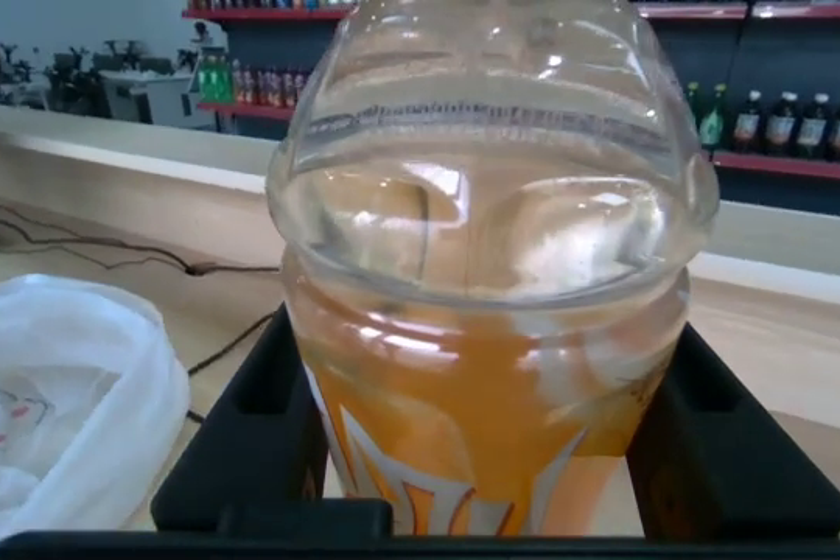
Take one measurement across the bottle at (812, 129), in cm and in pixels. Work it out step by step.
True size ≈ 20.0 cm
Edges: (807, 158), (819, 94)
Size in the image = √((819 − 807)² + (158 − 94)²) = 65 px
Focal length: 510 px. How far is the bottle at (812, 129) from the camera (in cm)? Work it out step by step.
Distance from the camera = focal length × true size / size in the image = 510 × 20.0 / 65 = 156.9 cm
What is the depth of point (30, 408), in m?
0.44
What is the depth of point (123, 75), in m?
4.35
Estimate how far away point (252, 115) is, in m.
2.45
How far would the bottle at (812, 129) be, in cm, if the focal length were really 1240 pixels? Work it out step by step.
Distance from the camera = focal length × true size / size in the image = 1240 × 20.0 / 65 = 381.5 cm
